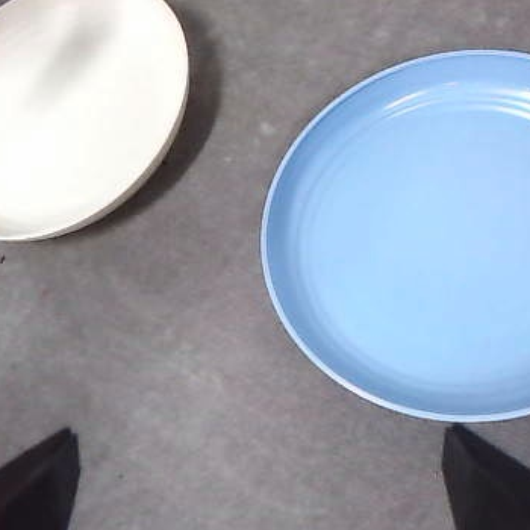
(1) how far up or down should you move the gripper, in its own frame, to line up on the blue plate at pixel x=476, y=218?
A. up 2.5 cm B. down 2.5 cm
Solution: B
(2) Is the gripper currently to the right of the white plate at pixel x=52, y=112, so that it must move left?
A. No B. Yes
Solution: B
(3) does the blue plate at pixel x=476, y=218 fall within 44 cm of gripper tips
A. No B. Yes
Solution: B
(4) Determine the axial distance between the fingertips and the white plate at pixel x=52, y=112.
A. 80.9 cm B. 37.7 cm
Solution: B
